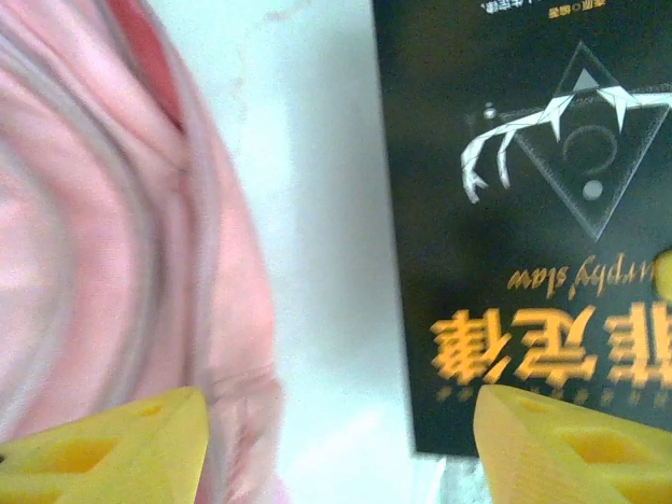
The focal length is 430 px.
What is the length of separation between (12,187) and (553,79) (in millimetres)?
202

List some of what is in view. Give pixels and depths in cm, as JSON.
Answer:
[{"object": "black book", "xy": [527, 207], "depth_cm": 15.4}, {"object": "bag", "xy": [85, 262], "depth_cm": 17.0}]

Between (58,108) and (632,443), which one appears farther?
(58,108)

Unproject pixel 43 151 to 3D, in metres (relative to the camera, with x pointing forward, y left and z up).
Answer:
(0.161, 0.113, 0.039)

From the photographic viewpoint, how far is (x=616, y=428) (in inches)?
2.78

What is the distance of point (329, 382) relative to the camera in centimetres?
22.0

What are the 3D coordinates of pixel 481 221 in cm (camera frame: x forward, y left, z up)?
(15.9, -5.5, 1.2)

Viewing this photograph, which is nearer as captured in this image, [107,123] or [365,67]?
[107,123]

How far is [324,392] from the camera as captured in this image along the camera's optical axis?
0.219m

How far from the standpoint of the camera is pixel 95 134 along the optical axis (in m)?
0.168

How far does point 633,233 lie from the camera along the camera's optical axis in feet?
0.472

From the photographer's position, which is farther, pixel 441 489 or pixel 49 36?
pixel 441 489

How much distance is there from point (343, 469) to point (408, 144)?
6.68 inches

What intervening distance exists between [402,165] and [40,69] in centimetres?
14.4

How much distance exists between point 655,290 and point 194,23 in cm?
21.2

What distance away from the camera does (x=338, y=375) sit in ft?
0.729

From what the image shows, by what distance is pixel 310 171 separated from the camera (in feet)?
0.703

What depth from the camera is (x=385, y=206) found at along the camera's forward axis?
0.767 ft
